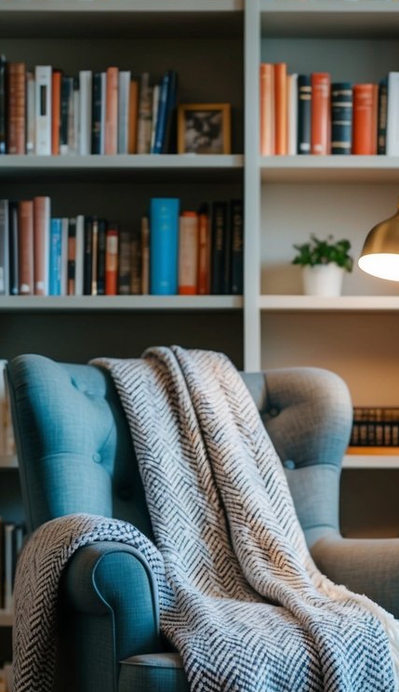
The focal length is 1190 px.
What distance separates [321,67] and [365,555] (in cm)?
156

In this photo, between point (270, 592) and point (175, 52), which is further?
point (175, 52)

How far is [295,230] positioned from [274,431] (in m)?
0.81

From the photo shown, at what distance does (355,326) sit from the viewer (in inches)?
135

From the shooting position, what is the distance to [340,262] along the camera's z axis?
3.20 m

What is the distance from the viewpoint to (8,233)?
319 centimetres

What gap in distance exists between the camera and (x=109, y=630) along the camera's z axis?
2108 mm

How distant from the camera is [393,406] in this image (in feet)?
10.8

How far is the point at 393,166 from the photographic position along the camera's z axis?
123 inches

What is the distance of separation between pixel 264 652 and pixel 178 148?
1643mm

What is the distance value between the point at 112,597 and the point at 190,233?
1336 mm

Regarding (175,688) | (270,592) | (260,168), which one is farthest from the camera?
(260,168)

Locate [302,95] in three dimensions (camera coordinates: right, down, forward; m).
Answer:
(0.27, -0.66, 3.20)

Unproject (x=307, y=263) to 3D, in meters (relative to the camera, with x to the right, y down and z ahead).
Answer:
(0.29, -0.22, 3.22)

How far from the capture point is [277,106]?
3199 mm

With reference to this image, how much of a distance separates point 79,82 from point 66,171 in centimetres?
24

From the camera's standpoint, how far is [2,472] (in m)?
3.38

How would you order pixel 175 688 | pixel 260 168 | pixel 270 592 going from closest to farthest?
1. pixel 175 688
2. pixel 270 592
3. pixel 260 168

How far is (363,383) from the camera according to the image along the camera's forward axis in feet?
11.2

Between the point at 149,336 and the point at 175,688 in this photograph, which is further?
the point at 149,336

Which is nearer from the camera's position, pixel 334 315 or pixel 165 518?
pixel 165 518

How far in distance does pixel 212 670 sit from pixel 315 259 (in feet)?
4.88

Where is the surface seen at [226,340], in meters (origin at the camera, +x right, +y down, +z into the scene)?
(0.08, -0.01, 3.41)
